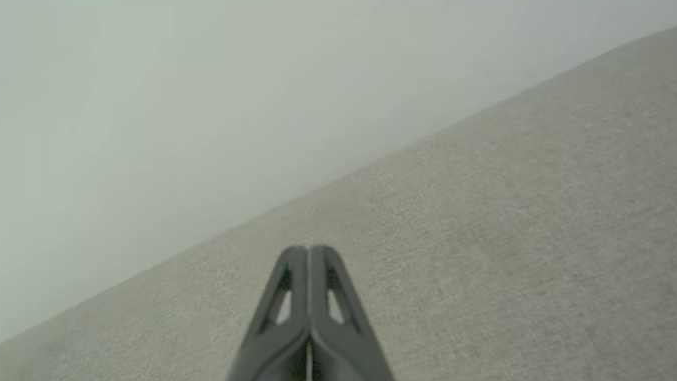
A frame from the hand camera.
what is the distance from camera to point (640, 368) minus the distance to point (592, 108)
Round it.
Close to -18 cm.

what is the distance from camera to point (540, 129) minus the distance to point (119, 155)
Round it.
Close to -28 cm.

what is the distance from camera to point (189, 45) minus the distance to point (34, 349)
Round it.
Close to 12 cm.

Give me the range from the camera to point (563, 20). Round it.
That's 61 cm.

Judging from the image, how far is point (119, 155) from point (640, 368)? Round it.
Roughly 63 cm.

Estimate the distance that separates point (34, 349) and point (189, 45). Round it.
The distance is about 39 cm.

